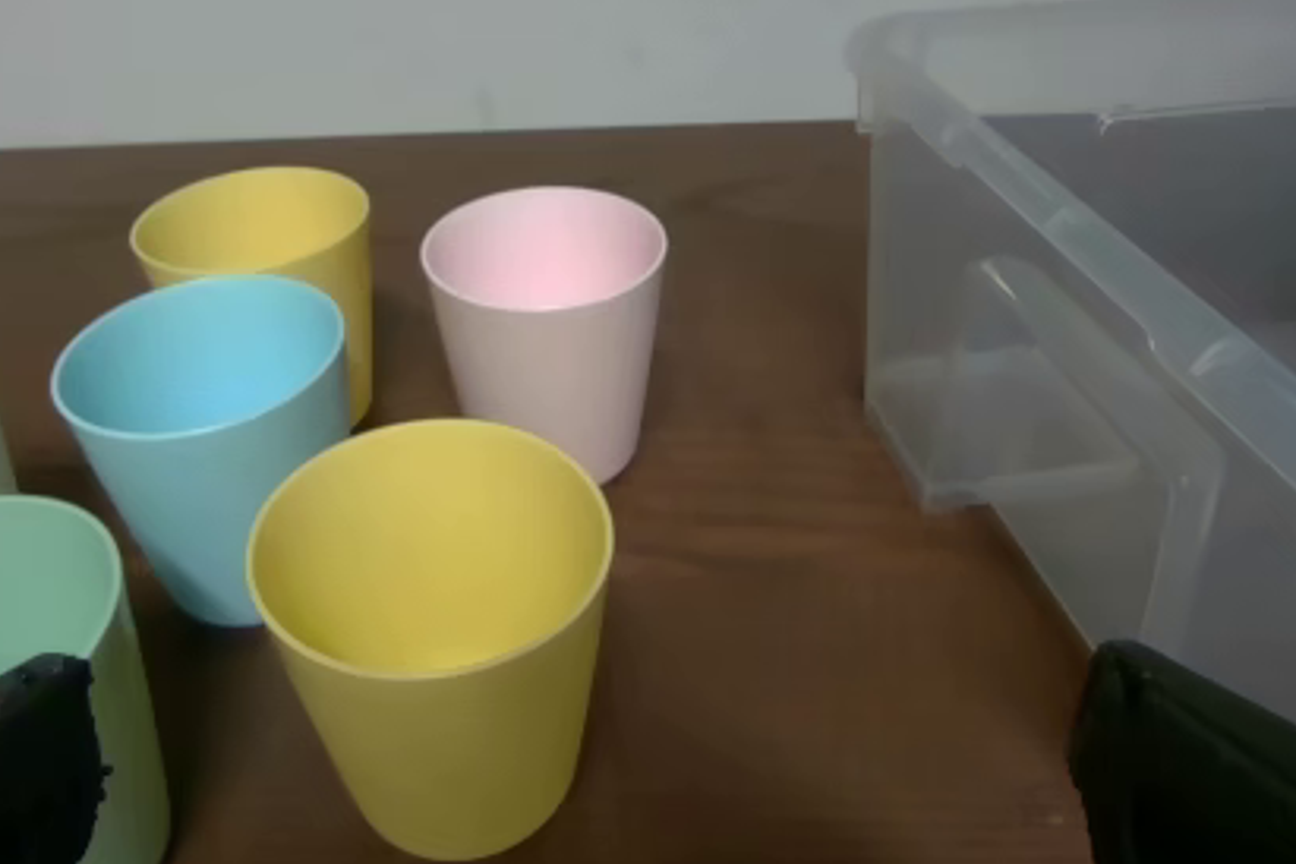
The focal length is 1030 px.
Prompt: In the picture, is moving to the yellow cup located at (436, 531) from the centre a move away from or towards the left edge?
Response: towards

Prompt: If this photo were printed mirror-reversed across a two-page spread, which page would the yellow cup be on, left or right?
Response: right

